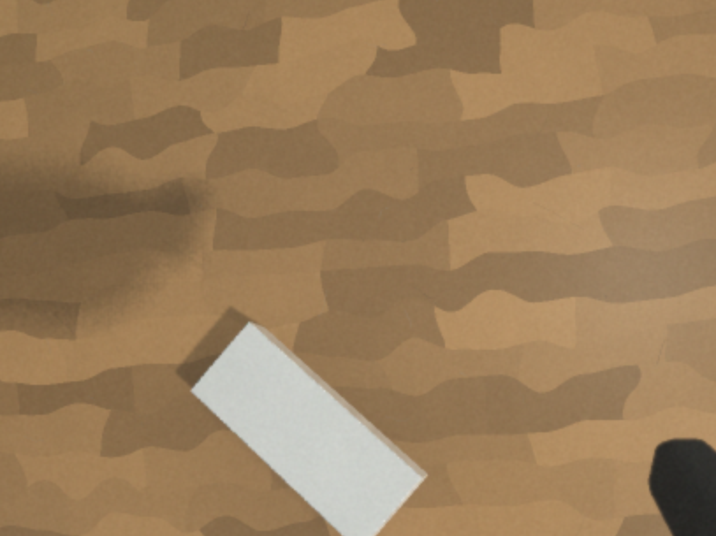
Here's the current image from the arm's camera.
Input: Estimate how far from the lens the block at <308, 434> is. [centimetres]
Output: The block at <308, 434> sits about 32.4 centimeters away.
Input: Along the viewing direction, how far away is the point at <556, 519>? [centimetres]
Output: Estimated at 32.3 centimeters.
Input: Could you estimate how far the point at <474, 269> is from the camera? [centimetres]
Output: Its depth is about 34.7 centimeters.
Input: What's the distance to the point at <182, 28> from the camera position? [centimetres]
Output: It's 39.1 centimeters away.
